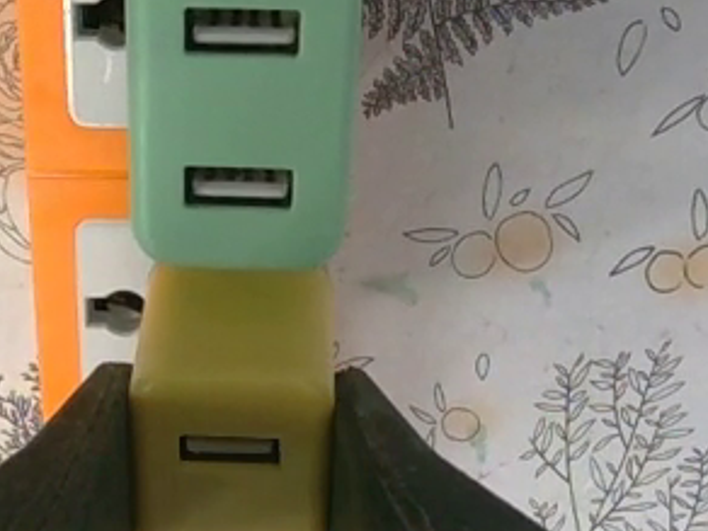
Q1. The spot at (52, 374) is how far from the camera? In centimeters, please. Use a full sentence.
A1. From where the picture was taken, the spot at (52, 374) is about 18.0cm away.

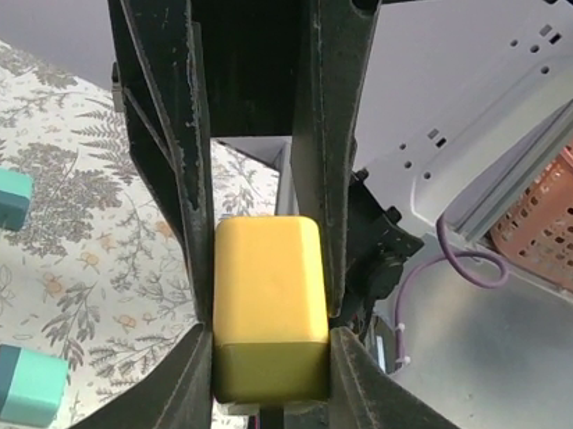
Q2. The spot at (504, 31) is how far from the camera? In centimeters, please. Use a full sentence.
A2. From where the picture was taken, the spot at (504, 31) is about 73.2cm away.

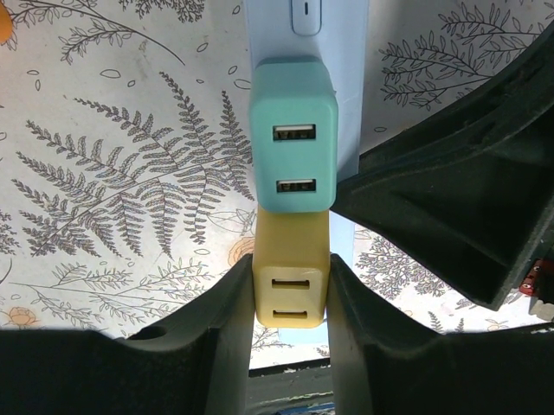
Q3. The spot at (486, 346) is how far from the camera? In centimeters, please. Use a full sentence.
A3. From where the picture was taken, the spot at (486, 346) is about 3.2cm away.

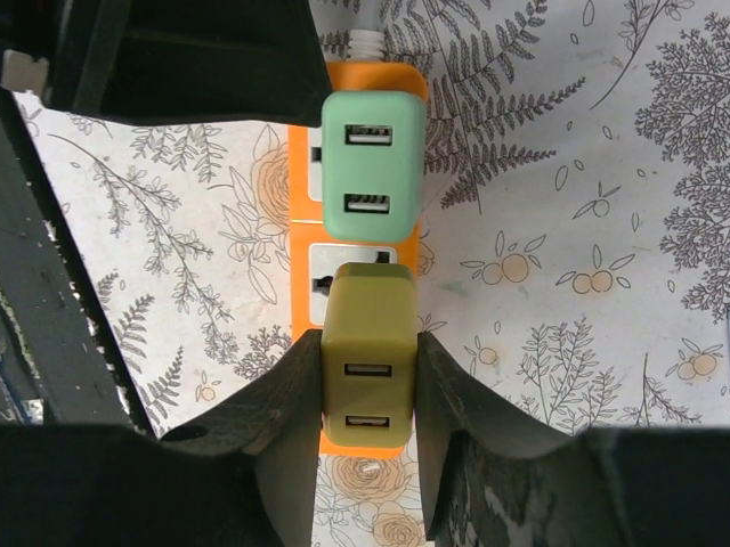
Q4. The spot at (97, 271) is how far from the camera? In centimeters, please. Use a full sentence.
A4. From where the picture was taken, the spot at (97, 271) is about 23.7cm away.

